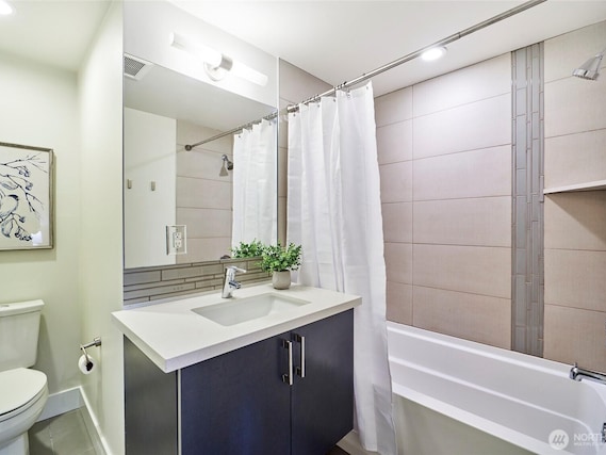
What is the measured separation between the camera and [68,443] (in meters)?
1.65

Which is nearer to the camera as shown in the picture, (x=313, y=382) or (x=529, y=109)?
(x=313, y=382)

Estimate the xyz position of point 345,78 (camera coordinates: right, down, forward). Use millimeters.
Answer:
(322, -1118, 2145)

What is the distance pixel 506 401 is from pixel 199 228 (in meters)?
2.01

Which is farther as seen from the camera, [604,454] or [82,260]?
[82,260]

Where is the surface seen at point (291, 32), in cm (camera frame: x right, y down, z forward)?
(-6, -109, 160)

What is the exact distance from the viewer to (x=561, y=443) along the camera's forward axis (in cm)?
125

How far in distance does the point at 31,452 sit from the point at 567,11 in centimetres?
360

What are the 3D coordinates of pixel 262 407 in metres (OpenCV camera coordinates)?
(-0.14, 0.65, 1.03)

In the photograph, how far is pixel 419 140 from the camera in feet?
7.13

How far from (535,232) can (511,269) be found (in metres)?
0.25

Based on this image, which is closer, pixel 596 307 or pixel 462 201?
pixel 596 307

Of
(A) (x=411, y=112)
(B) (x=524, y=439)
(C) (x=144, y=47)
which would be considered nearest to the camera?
(B) (x=524, y=439)

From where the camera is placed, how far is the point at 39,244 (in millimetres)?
1820

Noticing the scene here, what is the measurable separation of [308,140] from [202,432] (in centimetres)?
147

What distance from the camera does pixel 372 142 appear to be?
1.52 metres

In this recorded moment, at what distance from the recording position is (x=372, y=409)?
1458mm

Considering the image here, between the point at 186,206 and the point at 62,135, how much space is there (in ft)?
3.84

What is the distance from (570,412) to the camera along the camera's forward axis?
147 cm

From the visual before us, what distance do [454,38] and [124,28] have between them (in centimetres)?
142

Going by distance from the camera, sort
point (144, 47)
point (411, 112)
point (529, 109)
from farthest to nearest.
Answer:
point (411, 112)
point (529, 109)
point (144, 47)

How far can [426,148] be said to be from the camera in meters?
2.13

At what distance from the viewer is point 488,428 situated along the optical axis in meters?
1.13
